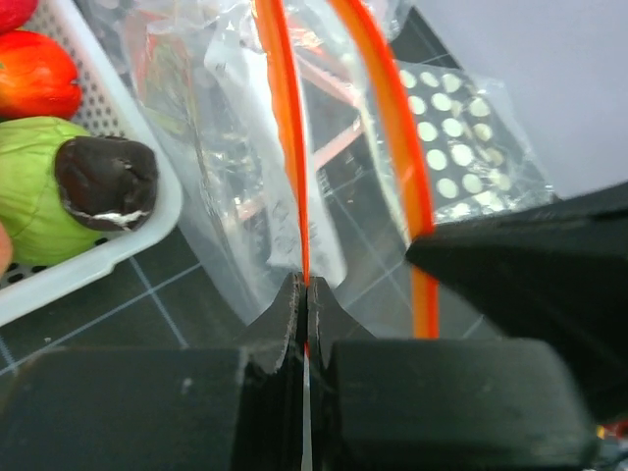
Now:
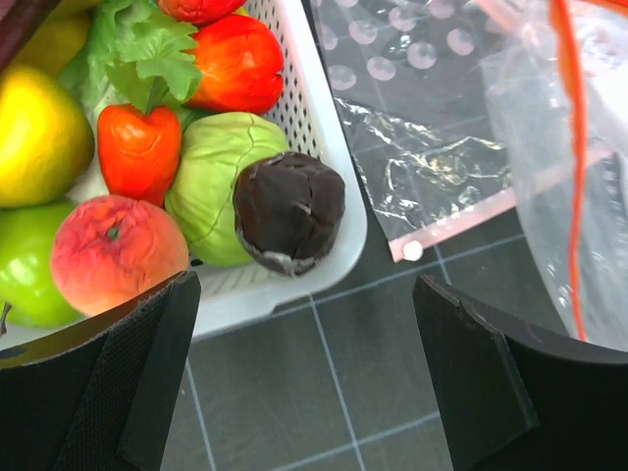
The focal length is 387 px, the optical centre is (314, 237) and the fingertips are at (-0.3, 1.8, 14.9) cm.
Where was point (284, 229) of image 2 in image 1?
[110, 187]
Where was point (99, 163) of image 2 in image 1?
out of view
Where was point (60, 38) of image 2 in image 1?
out of view
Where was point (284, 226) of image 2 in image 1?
[109, 184]
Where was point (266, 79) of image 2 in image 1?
[63, 86]
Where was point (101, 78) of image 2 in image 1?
out of view
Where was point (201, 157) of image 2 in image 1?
[9, 151]
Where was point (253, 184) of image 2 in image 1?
[73, 151]
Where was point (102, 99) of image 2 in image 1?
out of view
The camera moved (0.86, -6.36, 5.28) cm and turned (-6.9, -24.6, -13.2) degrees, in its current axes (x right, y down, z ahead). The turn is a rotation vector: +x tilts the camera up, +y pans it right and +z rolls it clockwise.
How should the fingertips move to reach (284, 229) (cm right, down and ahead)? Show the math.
Match in image 1: (110, 187)
Lens distortion: small
Without the rotation = (110, 187) rotated by (6.9, 24.6, 13.2) degrees = (309, 123)
Shift in y = 123 - 229 = -106 px
Pixels from centre = 123 - 237 = -114 px
Depth = (focal length * move down - pixels from centre * move ahead) / shift = (387 * (-6.36) - (-114) * 5.28) / (-106) = (-2461.32 - (-601.92)) / (-106) = -1859.4 / (-106) = 17.5 cm
Right of the camera = (x - centre x) * depth / focal length = (284 - 314) * 17.5 / 387 = -1.4 cm
Down from the camera = (y - centre y) * depth / focal length = (229 - 237) * 17.5 / 387 = -0.4 cm
Offset = (right, down, depth) - fingertips = (-1.4, -0.4, 17.5) - (-0.3, 1.8, 14.9) = (-1.1, -2.2, 2.6) cm
Between the fingers? no
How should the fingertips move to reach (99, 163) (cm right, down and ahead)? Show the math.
Match in image 1: out of view, so can't triangulate
Estimated depth: about 22.3 cm
Right of the camera: about -12.6 cm
Down from the camera: about -4.3 cm
Offset = (right, down, depth) - fingertips = (-12.6, -4.3, 22.3) - (-0.3, 1.8, 14.9) = (-12.3, -6.1, 7.4) cm
Between the fingers? no
